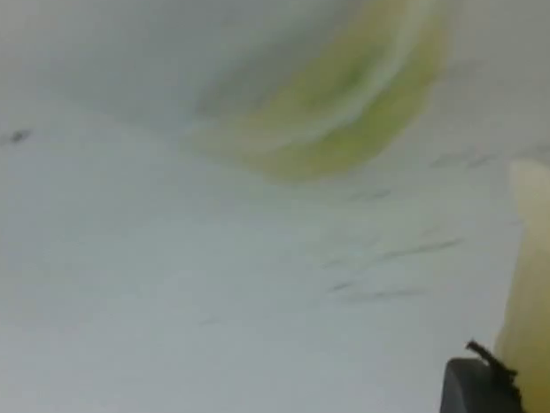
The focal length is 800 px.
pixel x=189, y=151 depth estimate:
16.8 cm.
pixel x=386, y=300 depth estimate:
17.9 cm.
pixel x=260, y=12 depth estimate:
15.9 cm.
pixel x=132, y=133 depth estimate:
16.6 cm.
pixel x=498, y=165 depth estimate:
17.1 cm.
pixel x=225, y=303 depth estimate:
17.8 cm.
